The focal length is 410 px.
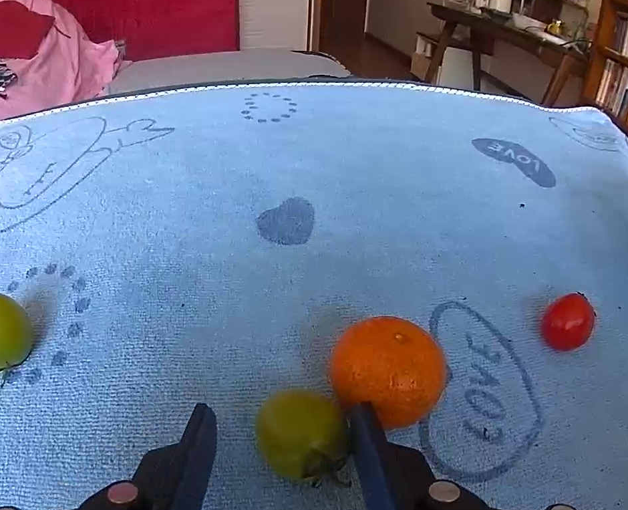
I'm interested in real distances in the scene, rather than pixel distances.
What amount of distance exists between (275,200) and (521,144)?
25.1cm

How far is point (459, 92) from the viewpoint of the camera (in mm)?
438

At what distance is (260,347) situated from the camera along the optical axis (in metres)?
0.154

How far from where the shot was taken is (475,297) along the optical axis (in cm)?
18.8

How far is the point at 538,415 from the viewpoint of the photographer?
0.142 m

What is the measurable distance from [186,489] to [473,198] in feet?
0.782

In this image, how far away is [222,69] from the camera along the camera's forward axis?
1641mm

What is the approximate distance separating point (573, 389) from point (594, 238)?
138 mm

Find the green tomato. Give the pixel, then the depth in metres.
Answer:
(301, 433), 0.109 metres

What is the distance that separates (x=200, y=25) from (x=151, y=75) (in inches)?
45.45

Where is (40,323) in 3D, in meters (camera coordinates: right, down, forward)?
(-0.118, 0.026, 0.147)

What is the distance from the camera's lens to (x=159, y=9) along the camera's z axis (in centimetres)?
231.0

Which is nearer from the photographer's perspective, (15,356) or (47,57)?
(15,356)

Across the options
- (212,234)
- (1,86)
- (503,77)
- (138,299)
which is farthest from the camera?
(503,77)

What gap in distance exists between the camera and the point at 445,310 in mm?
180

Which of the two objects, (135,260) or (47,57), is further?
(47,57)

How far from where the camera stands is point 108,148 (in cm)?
25.7

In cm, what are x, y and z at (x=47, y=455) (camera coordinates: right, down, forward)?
(-9.1, 6.7, 10.7)
